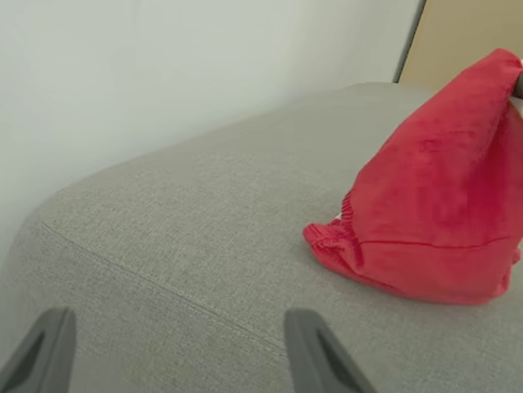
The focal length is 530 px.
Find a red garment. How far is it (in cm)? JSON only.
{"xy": [446, 195], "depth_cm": 35.4}
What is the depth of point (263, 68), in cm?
93.0
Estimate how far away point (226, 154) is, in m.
0.564
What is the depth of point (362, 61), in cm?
138.0
